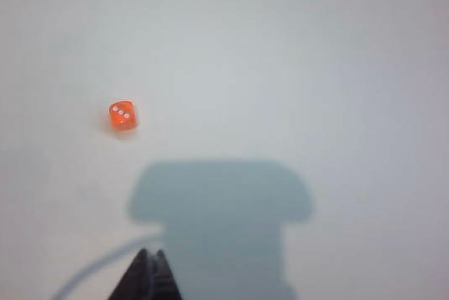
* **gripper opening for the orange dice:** 1.2 cm
